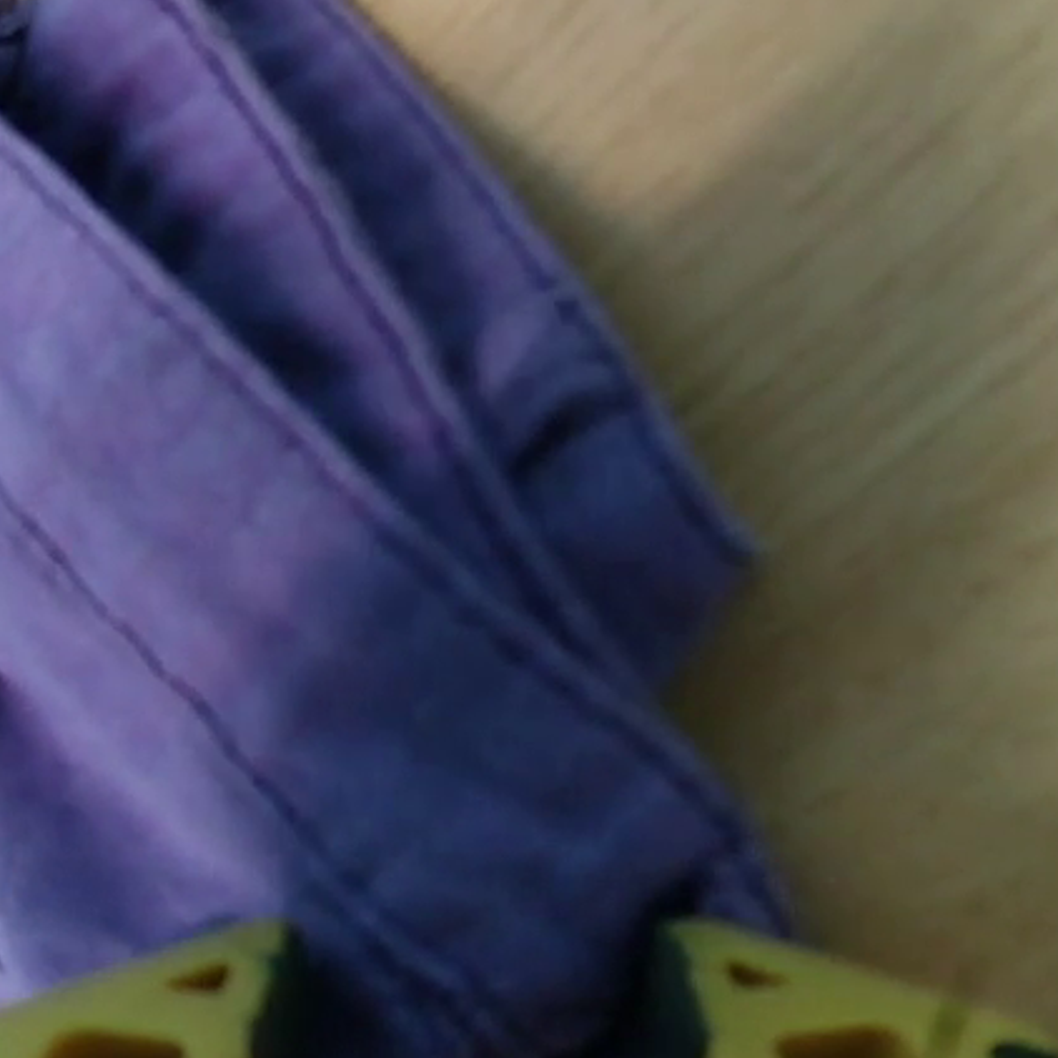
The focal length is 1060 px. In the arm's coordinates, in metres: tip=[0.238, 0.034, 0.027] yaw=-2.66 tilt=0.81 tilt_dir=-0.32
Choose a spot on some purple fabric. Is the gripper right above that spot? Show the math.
Purple fabric: pixel (226, 540)
Where the gripper would land: (504, 968)
Offset right in the picture ≈ -0.030 m
Offset up in the picture ≈ 0.040 m
Picture right, in the arm's axes = (cos(yaw), sin(yaw)) = (cos(-2.66), sin(-2.66)) = (-0.886, -0.463)
Picture up, in the arm's axes = (-sin(yaw), cos(yaw)) = (0.463, -0.886)
Move = offset right * picture right + offset up * picture up = -0.030 * (-0.886, -0.463) + 0.040 * (0.463, -0.886) = (0.045, -0.022) m
Target = tip + move = (0.238, 0.034) + (0.045, -0.022) = (0.283, 0.012) m
Length of the move = sqrt(0.045^2 + (-0.022)^2) = 0.050 m
Lined up (within 0.02 m)? 0.050 >= 0.02, so no
